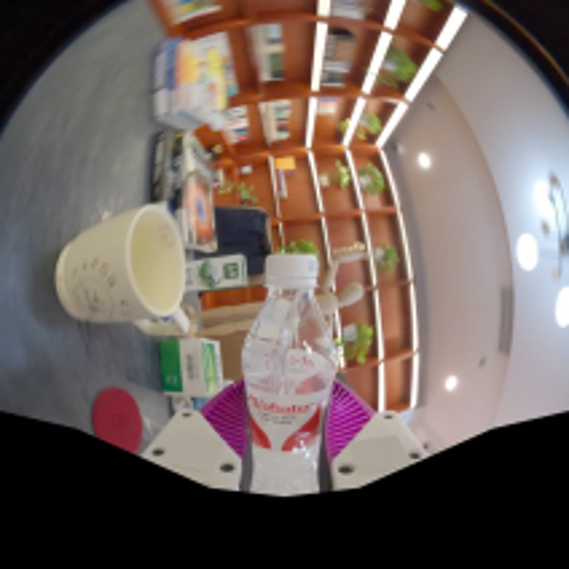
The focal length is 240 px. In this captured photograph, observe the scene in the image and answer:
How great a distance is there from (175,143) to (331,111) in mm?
2058

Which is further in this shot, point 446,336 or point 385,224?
point 385,224

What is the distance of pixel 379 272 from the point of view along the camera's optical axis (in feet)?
8.012

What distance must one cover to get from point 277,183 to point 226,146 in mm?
687

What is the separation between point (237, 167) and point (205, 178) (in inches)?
86.96

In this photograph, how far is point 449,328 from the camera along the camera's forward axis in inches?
73.57

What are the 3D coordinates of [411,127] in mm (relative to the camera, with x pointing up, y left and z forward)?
(1631, -1324, 1739)

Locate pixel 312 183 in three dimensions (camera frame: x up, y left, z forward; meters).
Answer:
(1.114, -0.311, 2.426)

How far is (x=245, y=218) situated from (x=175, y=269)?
84.0cm

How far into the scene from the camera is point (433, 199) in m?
1.845

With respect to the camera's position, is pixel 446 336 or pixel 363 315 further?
pixel 363 315

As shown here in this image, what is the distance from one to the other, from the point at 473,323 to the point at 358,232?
1551 mm

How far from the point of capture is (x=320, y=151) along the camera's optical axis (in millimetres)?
2290

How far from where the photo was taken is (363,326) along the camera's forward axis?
220.4 cm

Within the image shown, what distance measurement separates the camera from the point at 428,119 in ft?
4.741

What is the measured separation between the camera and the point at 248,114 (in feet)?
5.712

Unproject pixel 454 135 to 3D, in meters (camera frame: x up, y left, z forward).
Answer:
(1.235, -1.413, 1.213)

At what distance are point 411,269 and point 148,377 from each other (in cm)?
257.2

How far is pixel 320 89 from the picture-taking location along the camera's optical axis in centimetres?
137.7

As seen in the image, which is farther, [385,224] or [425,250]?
[385,224]

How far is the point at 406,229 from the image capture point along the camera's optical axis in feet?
7.496
